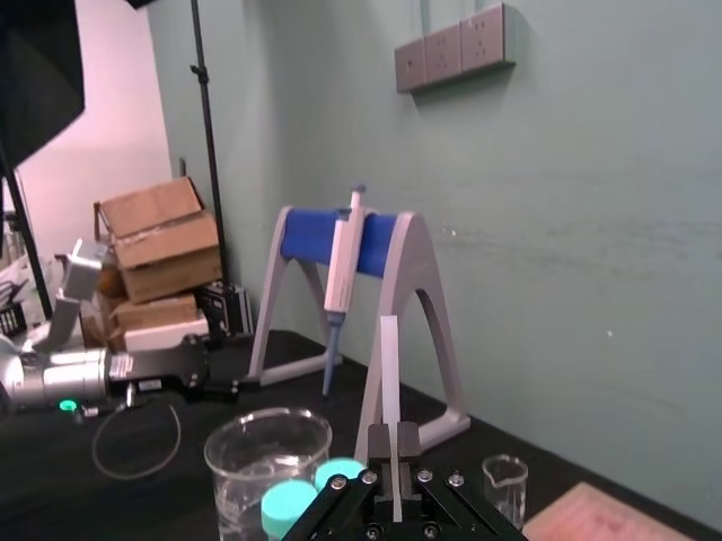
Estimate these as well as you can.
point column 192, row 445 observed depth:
0.537 metres
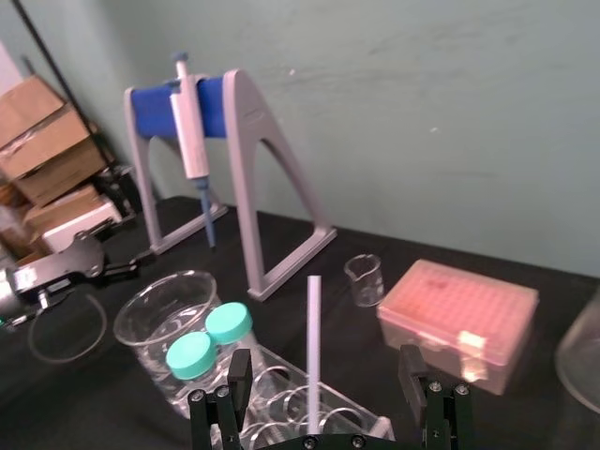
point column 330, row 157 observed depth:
0.881 metres
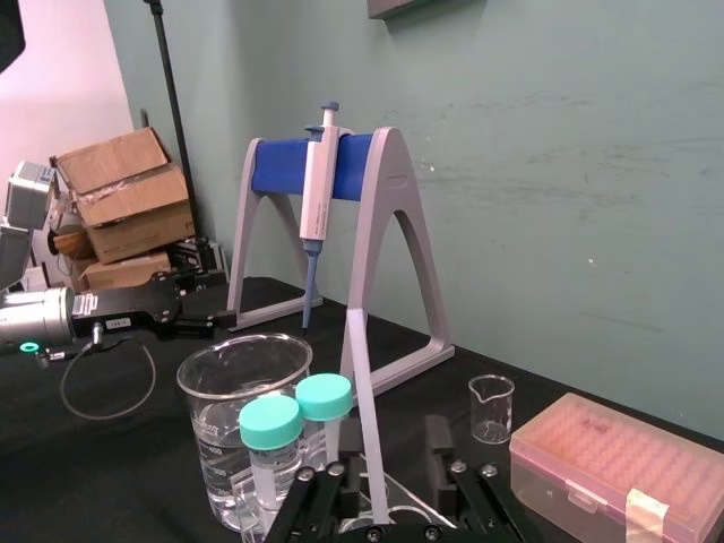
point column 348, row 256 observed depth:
1.117 metres
